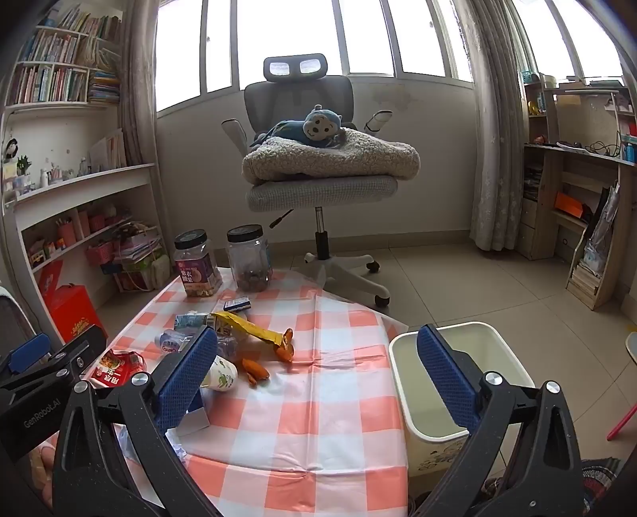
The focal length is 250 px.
| pixel (510,273) depth from viewpoint (cm) | 102.5 |
| Euclidean distance pixel (289,363) to pixel (278,348) (cm) | 3.4 |
| pixel (133,264) z distance from camera (cm) | 113.7 |
| pixel (278,348) range from camera (cm) | 39.7 |
| range to pixel (243,307) (cm) | 47.7 |
